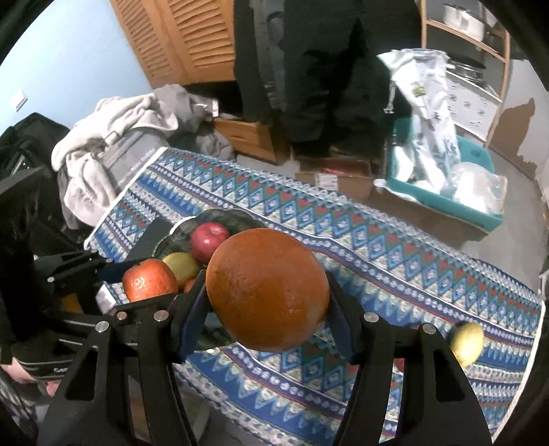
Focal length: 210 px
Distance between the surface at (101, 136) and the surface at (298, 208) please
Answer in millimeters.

612 mm.

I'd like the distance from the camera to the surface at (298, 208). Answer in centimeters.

38.1 cm.

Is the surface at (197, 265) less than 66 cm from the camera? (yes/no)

Yes.

